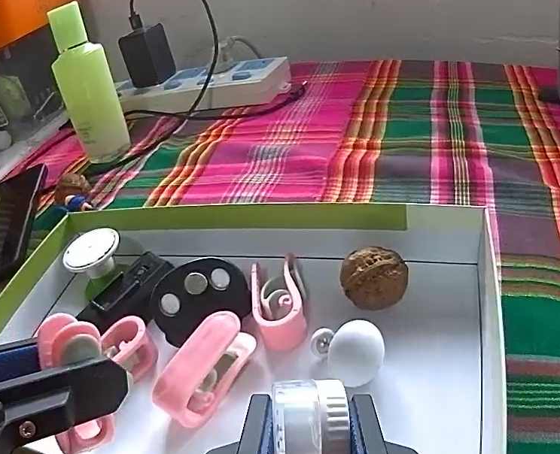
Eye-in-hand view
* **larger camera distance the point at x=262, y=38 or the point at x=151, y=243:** point at x=262, y=38
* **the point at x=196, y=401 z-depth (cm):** 17.2
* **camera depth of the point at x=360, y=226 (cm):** 21.8
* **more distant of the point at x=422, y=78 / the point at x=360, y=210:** point at x=422, y=78
